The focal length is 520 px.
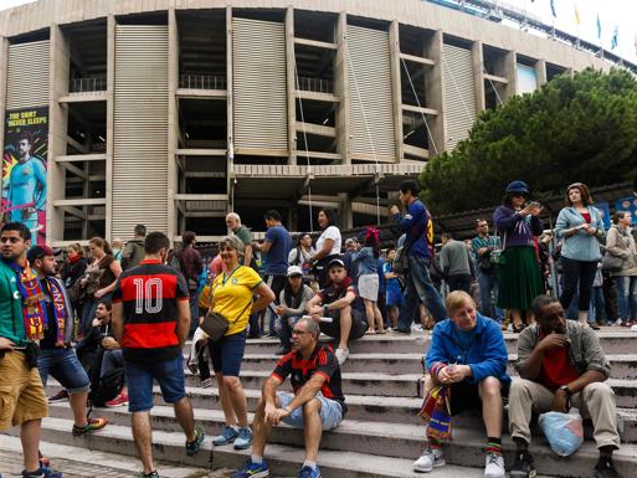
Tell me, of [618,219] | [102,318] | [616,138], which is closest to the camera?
[102,318]

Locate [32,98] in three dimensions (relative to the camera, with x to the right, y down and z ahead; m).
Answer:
(-16.72, -8.22, 29.47)

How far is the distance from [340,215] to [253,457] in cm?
2906

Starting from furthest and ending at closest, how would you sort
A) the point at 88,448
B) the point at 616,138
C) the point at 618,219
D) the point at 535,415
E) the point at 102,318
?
1. the point at 616,138
2. the point at 618,219
3. the point at 102,318
4. the point at 88,448
5. the point at 535,415

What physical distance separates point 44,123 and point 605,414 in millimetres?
32192

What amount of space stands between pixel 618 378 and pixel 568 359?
1037mm

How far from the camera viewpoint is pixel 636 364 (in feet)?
14.1

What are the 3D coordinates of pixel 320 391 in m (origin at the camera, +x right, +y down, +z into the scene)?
(0.02, 1.24, 4.21)

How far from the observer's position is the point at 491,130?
2119 cm

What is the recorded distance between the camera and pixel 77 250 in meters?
7.84

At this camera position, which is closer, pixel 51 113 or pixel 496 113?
pixel 496 113

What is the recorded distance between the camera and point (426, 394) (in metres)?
3.83

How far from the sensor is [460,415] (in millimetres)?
4021

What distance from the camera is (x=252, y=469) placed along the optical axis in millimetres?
3845

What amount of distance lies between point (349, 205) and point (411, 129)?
7239 mm

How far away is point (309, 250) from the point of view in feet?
27.6

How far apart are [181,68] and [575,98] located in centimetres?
2451

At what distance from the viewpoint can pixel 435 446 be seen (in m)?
3.67

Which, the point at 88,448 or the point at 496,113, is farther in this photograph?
the point at 496,113

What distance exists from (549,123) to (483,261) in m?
14.3

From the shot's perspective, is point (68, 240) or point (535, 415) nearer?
point (535, 415)

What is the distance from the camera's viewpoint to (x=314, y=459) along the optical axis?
368cm

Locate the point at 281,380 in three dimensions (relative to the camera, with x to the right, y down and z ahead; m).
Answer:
(-0.30, 1.12, 4.07)
